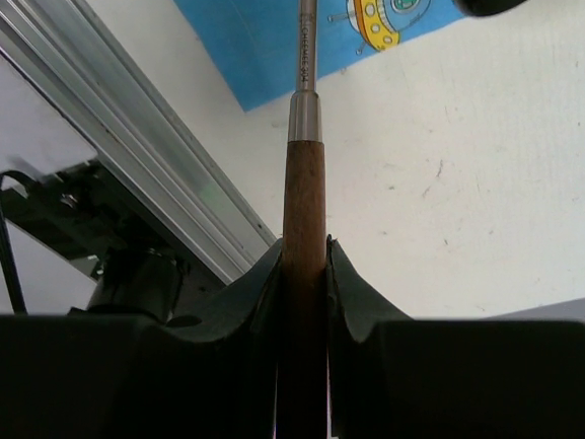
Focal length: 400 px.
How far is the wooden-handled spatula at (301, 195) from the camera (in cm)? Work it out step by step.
Actual size ≈ 1.1 cm
Edge pixels: (285, 195), (324, 195)
Size in the image = 324 - 285 = 39 px
Depth = focal length · actual size / size in the image = 400 · 1.1 / 39 = 11.3 cm
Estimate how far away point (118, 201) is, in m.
0.298
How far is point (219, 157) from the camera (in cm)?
27.5
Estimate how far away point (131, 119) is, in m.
0.252
